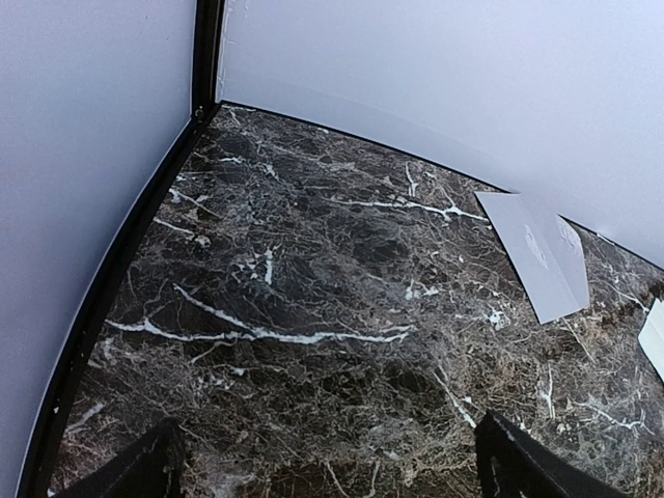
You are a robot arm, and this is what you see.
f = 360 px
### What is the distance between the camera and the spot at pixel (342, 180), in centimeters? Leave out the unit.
44.2

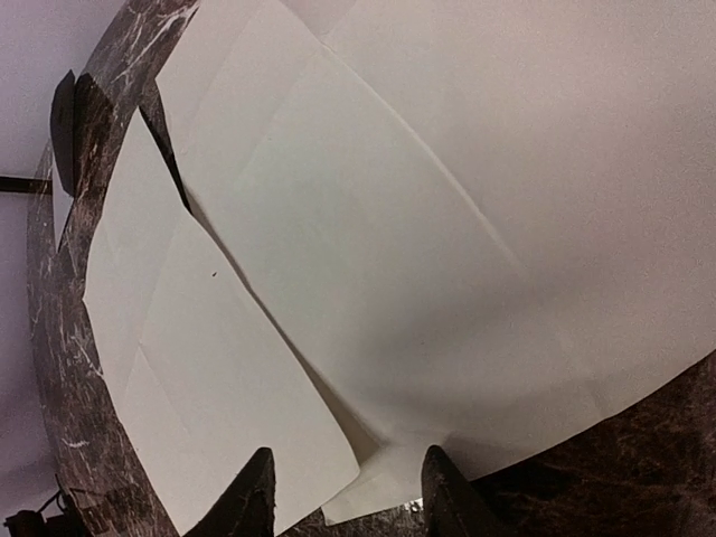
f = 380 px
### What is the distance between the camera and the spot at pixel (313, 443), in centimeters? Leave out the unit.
12.1

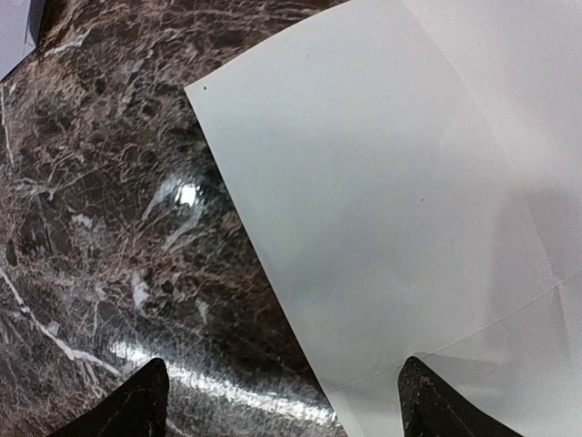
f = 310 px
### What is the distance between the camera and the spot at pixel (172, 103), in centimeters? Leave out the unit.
11.7

